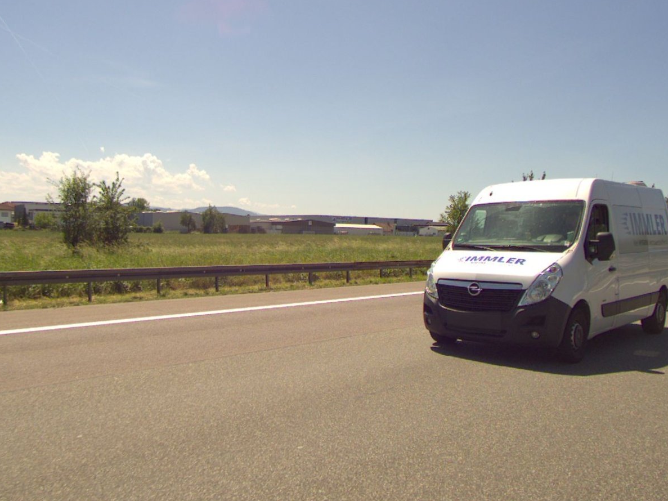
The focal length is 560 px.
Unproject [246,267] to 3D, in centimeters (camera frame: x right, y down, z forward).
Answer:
(-264, 50, 1660)

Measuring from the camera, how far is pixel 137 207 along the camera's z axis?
2085cm

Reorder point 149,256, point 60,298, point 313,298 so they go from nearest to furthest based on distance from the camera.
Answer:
point 60,298 → point 313,298 → point 149,256

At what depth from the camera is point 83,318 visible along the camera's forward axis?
984 cm

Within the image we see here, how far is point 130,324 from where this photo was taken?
9456mm

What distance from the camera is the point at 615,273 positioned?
8395mm

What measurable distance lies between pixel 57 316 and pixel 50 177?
10.3m

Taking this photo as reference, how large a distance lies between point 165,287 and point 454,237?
8.46 meters

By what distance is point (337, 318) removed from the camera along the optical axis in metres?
10.7

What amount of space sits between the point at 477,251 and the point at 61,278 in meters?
9.27

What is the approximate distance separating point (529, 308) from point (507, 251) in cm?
97

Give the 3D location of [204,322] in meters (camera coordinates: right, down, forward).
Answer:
(-2.34, 1.24, 9.83)

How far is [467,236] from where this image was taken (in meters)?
8.99

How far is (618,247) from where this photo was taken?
8.48 meters

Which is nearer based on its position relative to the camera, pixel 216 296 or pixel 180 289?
pixel 216 296

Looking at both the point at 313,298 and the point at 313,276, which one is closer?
the point at 313,298

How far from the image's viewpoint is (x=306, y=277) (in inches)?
837

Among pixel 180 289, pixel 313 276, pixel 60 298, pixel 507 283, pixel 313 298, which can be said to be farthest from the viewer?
pixel 313 276

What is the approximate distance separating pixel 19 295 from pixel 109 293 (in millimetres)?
2308

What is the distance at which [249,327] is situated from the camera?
30.6 feet

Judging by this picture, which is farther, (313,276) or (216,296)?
(313,276)

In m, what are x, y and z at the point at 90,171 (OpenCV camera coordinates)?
(-8.98, -2.79, 19.56)

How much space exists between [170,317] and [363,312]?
402 centimetres
